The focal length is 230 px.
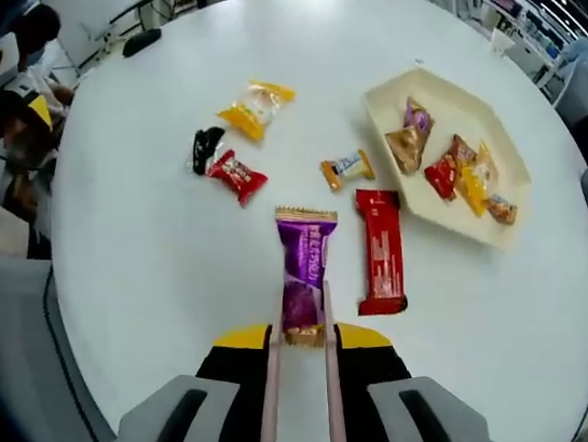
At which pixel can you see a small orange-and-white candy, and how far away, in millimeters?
(345, 169), 176 millimeters

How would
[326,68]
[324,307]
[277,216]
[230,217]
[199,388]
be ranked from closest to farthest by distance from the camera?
[199,388] → [324,307] → [277,216] → [230,217] → [326,68]

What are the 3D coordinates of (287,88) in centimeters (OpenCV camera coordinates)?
(-0.8, -14.5, 22.1)

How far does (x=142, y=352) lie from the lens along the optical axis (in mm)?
140

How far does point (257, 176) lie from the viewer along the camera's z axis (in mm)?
179

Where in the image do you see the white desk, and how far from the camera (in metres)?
[149, 276], 0.161 metres

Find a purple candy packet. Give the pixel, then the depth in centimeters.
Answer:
(302, 267), 13.3 centimeters

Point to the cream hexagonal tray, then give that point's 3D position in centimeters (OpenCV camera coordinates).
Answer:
[429,205], at (11.5, -1.3, 16.9)

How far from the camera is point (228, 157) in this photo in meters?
0.177

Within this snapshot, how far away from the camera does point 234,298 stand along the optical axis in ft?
0.511

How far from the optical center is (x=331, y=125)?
202 mm

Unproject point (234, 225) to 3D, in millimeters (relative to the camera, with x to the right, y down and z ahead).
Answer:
(-46, 3, 173)

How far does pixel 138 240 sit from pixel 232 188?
3.96 inches

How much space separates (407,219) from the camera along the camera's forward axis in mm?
171

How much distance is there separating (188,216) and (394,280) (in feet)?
0.549

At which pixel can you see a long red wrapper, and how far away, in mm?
[382,251], 152 mm

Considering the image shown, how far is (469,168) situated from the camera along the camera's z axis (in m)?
0.159

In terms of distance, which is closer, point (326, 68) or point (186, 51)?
point (326, 68)

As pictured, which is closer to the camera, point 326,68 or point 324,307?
point 324,307

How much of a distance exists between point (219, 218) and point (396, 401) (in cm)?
16.6

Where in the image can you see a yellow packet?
(254,106)

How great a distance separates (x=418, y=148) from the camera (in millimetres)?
167

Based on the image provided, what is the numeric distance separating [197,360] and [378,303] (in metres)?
0.142
